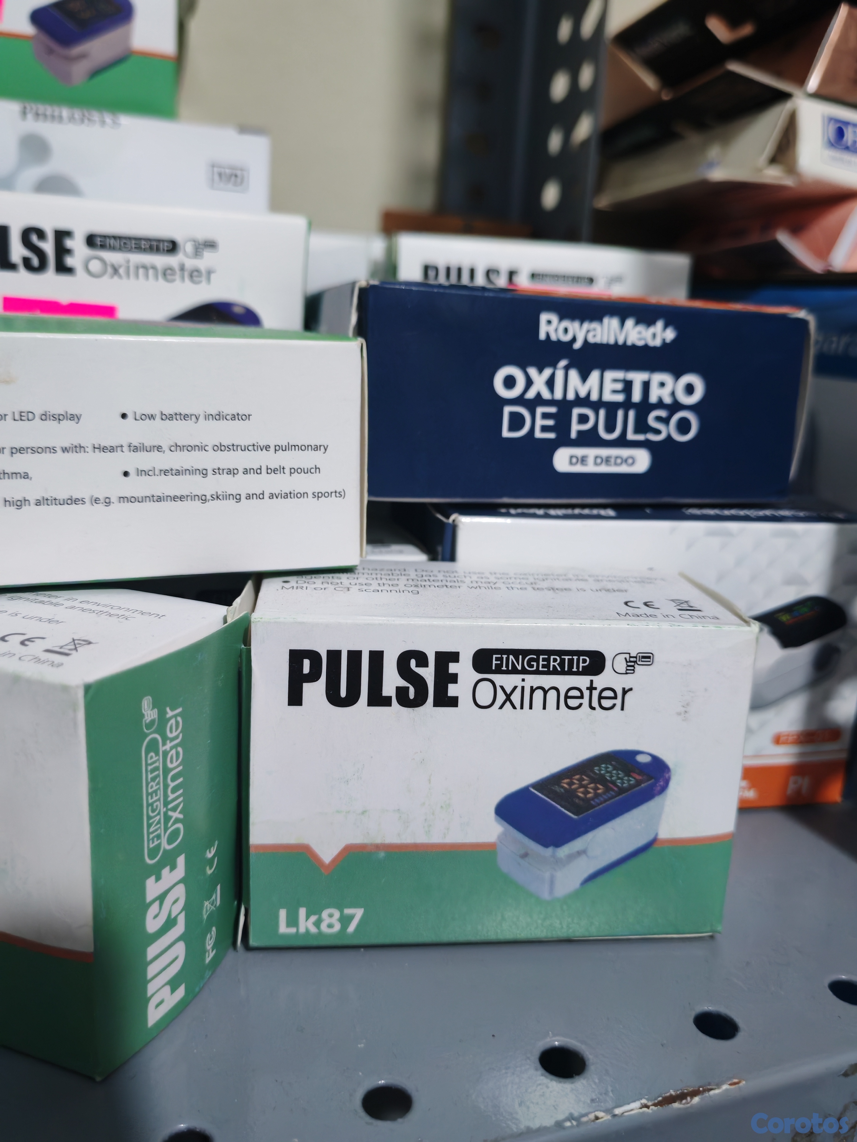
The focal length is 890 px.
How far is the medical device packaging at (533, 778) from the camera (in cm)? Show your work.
Edge pixels: (249, 752), (743, 752)
True size ≈ 10.2 cm
Apparent size = 743 − 249 = 494 px
Distance = focal length × true size ÷ apparent size = 890 × 10.2 ÷ 494 = 18.4 cm
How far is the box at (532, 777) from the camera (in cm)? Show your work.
Edge pixels: (249, 753), (741, 753)
True size ≈ 10.1 cm
Apparent size = 741 − 249 = 492 px
Distance = focal length × true size ÷ apparent size = 890 × 10.1 ÷ 492 = 18.3 cm
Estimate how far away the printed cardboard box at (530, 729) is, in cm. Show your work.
Edge pixels: (248, 752), (742, 752)
True size ≈ 10.2 cm
Apparent size = 742 − 248 = 494 px
Distance = focal length × true size ÷ apparent size = 890 × 10.2 ÷ 494 = 18.4 cm
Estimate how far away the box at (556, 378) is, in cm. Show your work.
Edge pixels: (369, 392), (807, 392)
True size ≈ 11.5 cm
Apparent size = 807 − 369 = 438 px
Distance = focal length × true size ÷ apparent size = 890 × 11.5 ÷ 438 = 23.4 cm
